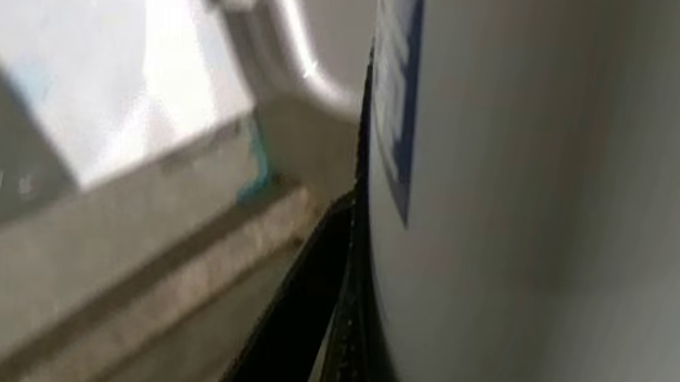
Q: Find how much deeper the spot at (248, 209) is than the spot at (540, 177) in this image.
Options: 1.711 metres | 3.617 metres | 0.809 metres
A: 0.809 metres
Q: Find how much deeper the spot at (310, 182) is than the spot at (83, 152) in this image.
Options: 0.336 metres | 0.549 metres | 0.206 metres | 0.126 metres
A: 0.549 metres
Q: Find how much deeper the spot at (120, 243) is than the spot at (254, 45) in this image.
Options: 0.256 metres | 0.138 metres | 0.879 metres | 0.475 metres
A: 0.475 metres
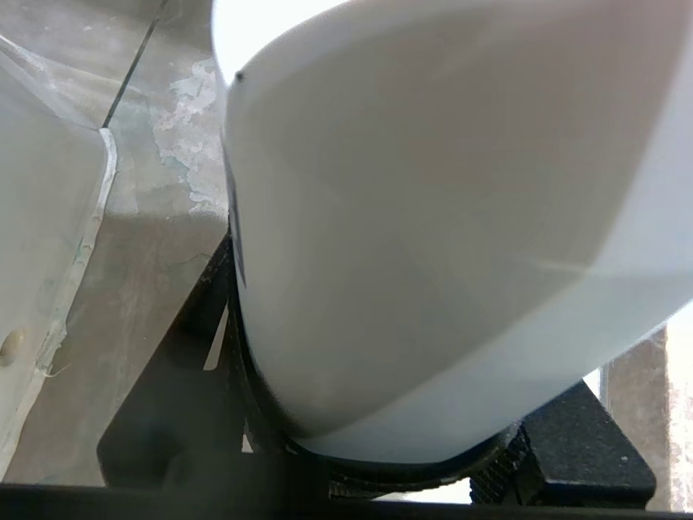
Q: Find how much deeper the spot at (19, 31) is than the spot at (632, 479) in this image.
Options: 0.206 metres | 0.580 metres | 0.974 metres | 0.346 metres
A: 0.206 metres
Q: Find how much deeper the spot at (181, 77) is than the spot at (59, 399) in this image.
Options: 0.133 metres | 0.068 metres
A: 0.068 metres
